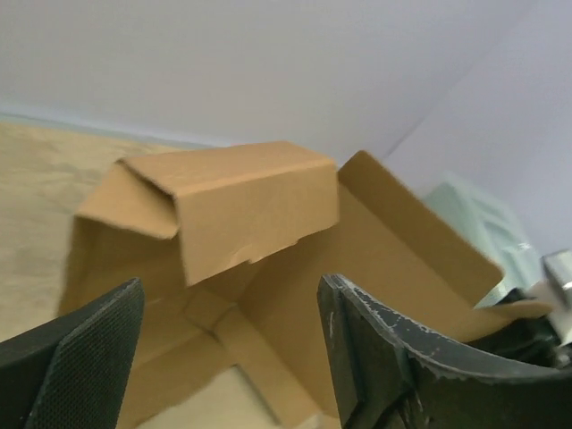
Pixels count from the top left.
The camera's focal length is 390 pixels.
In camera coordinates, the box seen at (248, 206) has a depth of 26.8 centimeters.
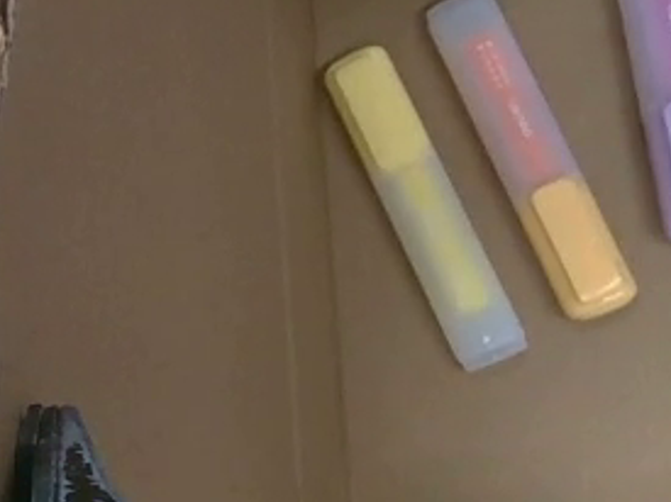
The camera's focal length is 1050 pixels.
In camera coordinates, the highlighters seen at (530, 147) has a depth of 37.0 centimeters.
